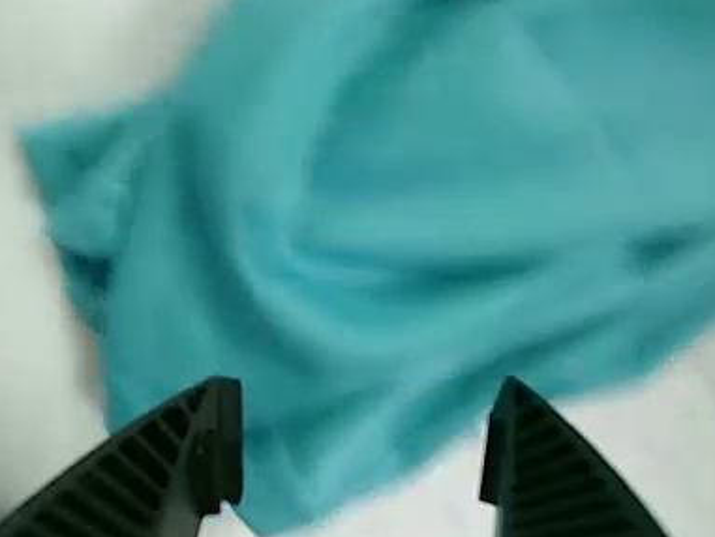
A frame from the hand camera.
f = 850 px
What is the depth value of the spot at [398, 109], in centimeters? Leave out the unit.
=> 19.4
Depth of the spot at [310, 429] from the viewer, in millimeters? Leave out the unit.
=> 211
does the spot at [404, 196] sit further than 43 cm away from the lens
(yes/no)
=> no
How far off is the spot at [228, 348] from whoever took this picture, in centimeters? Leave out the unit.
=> 20.3
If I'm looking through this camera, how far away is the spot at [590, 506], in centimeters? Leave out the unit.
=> 10.0
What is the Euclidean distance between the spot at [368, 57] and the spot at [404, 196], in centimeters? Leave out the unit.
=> 3.2
